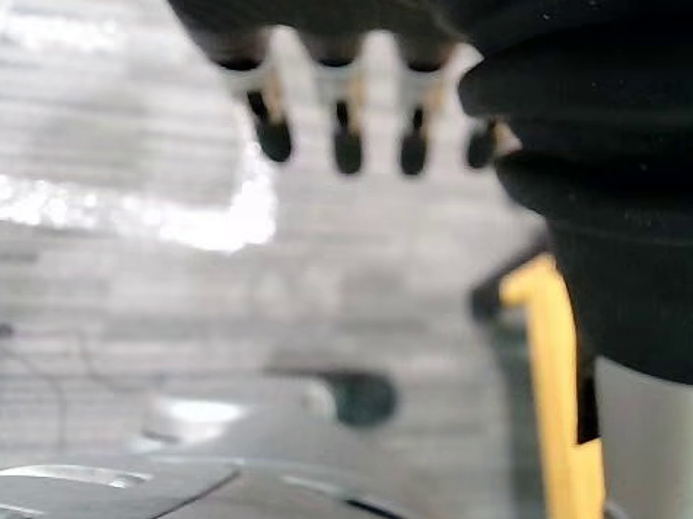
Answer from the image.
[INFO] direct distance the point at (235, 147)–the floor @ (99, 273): 24.0 centimeters.
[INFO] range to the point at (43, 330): 51.5 centimeters.
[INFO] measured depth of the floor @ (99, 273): 53.9 centimeters.
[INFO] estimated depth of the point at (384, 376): 56.2 centimeters.
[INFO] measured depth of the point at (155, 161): 59.3 centimeters.
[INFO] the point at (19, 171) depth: 55.2 centimeters.
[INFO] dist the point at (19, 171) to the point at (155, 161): 15.4 centimeters.
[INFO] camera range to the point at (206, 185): 60.0 centimeters.
